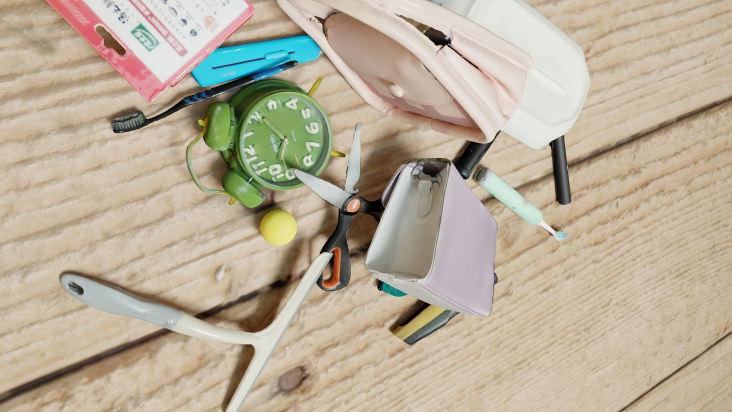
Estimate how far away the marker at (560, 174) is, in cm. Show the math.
Edges: (557, 138), (564, 204)
True size parallel to the image plane ≈ 10.2 cm
Size in the image = sqrt((564 - 557)^2 + (204 - 138)^2) = 66 px
Focal length ≈ 520 px
Depth = focal length * true size / size in the image = 520 * 10.2 / 66 = 80.4 cm
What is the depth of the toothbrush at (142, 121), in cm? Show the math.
Edges: (112, 127), (296, 64)
True size parallel to the image plane ≈ 18.8 cm
Size in the image = sqrt((296 - 112)^2 + (127 - 64)^2) = 194 px
Depth = focal length * true size / size in the image = 520 * 18.8 / 194 = 50.4 cm
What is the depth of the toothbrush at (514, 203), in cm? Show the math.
Edges: (476, 171), (563, 240)
True size parallel to the image plane ≈ 16.4 cm
Size in the image = sqrt((563 - 476)^2 + (240 - 171)^2) = 111 px
Depth = focal length * true size / size in the image = 520 * 16.4 / 111 = 76.8 cm
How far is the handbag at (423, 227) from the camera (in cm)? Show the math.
Edges: (439, 158), (439, 307)
True size parallel to the image plane ≈ 18.3 cm
Size in the image = 307 - 158 = 149 px
Depth = focal length * true size / size in the image = 520 * 18.3 / 149 = 63.9 cm
